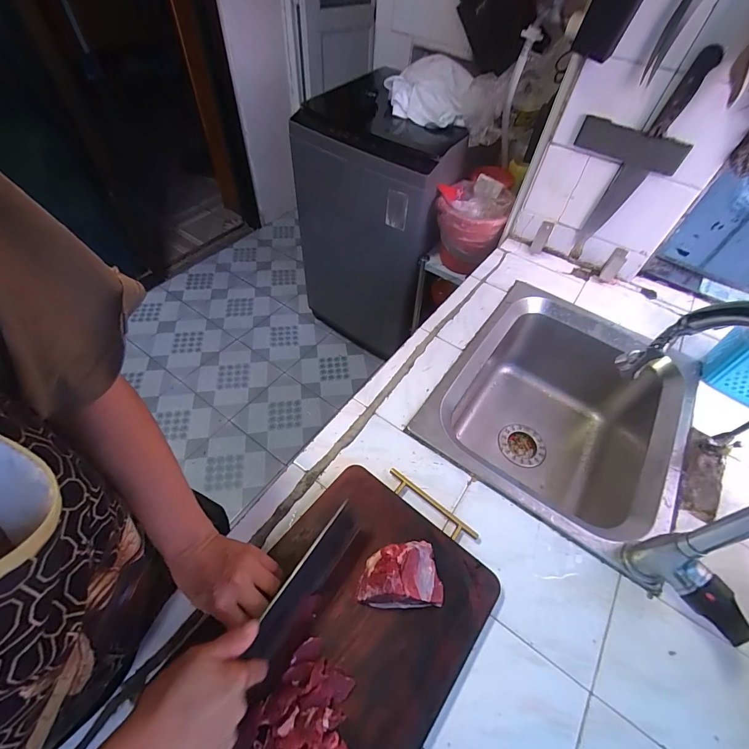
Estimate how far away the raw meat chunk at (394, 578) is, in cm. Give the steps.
Opposite edges: (357, 586), (443, 586)
Physical size across the view ≈ 10.3 cm
Size in the image = 443 − 357 = 86 px
Focal length ≈ 360 px
Depth = focal length × physical size / size in the image = 360 × 10.3 / 86 = 43.1 cm
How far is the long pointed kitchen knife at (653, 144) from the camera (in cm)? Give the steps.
Opposite edges: (721, 46), (575, 245)
Physical size across the view ≈ 48.8 cm
Size in the image = √((721 − 575)² + (245 − 46)²) = 247 px
Depth = focal length × physical size / size in the image = 360 × 48.8 / 247 = 71.1 cm
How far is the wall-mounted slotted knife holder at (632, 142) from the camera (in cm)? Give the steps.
Opposite edges: (579, 131), (683, 161)
Physical size across the view ≈ 21.4 cm
Size in the image = √((683 − 579)² + (161 − 131)²) = 108 px
Depth = focal length × physical size / size in the image = 360 × 21.4 / 108 = 71.3 cm
